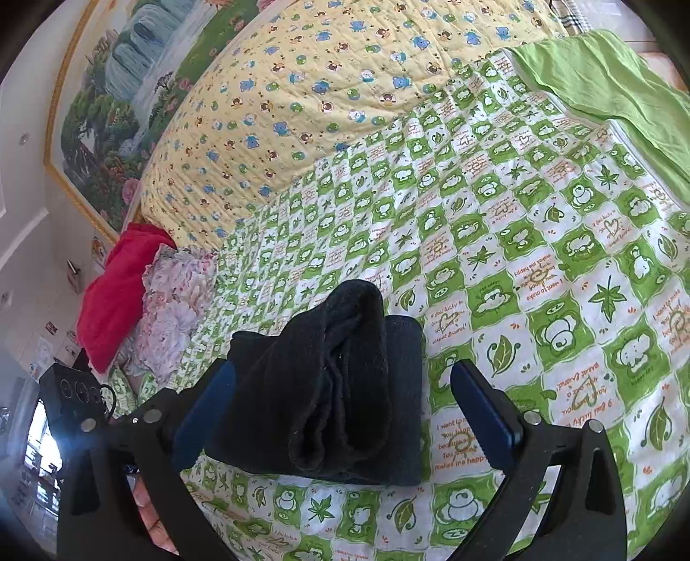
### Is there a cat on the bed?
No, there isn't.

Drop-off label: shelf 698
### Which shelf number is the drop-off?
Shelf 698

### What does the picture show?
A gripper is held over a dark folded cloth on a bed with a green and white patterned sheet, with a yellow patterned bedding piece and a framed landscape painting behind it.

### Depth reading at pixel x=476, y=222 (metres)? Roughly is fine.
I'd estimate 0.24 m.

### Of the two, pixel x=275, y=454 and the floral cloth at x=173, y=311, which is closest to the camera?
I'd say pixel x=275, y=454.

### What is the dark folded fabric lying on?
A green and white patterned bed sheet

